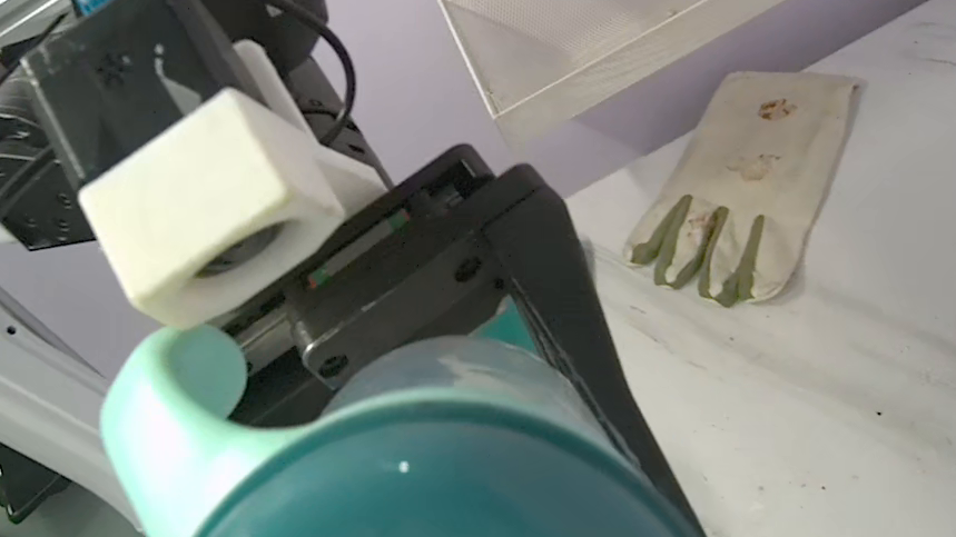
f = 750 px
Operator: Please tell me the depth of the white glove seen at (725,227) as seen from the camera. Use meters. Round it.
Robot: Roughly 0.63 meters.
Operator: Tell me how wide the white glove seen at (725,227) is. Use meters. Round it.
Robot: Best guess: 0.13 meters.
